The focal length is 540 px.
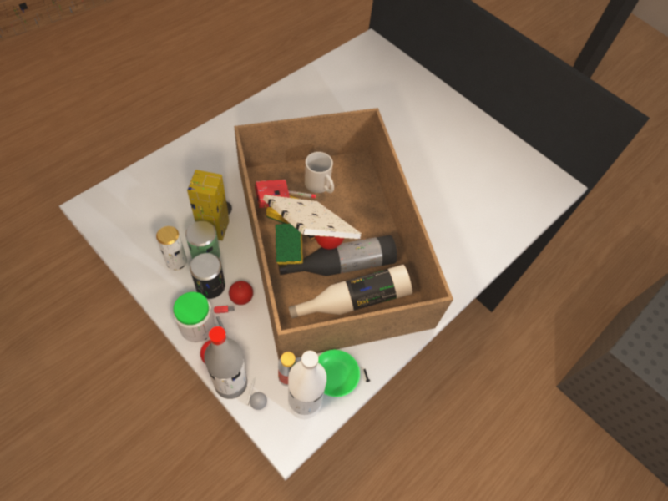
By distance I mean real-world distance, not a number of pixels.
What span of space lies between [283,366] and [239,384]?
103 mm

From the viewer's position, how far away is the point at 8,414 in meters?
2.024

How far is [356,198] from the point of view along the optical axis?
60.57 inches

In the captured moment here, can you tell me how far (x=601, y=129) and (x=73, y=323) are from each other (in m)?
2.059

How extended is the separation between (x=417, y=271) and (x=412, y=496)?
1.047 meters

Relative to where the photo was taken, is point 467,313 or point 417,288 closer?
point 417,288

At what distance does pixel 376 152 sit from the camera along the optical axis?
1556 mm

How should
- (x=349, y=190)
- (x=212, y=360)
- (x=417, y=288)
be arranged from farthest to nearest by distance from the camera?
(x=349, y=190) > (x=417, y=288) > (x=212, y=360)

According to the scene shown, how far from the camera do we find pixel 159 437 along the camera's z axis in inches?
79.69

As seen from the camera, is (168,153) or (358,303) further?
(168,153)

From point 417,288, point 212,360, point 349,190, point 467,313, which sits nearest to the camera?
point 212,360

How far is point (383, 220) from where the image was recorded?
1.508 meters

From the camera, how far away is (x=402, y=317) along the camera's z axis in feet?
4.031

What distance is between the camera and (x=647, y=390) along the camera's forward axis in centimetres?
185.1

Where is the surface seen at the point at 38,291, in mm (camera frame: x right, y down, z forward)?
(-1252, 175, 2282)

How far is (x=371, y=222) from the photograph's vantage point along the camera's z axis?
150.0 centimetres

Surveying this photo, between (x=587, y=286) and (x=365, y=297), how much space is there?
5.402 ft

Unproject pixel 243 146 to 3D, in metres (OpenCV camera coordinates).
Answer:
(-0.250, -0.286, 1.483)

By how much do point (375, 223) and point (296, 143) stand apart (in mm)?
320

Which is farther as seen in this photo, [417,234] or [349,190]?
[349,190]

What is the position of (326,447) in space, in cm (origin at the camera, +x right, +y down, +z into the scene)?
(-2.7, 75.4, 205.4)

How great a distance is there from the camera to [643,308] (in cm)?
198.9

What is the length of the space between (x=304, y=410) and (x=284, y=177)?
69.2 centimetres
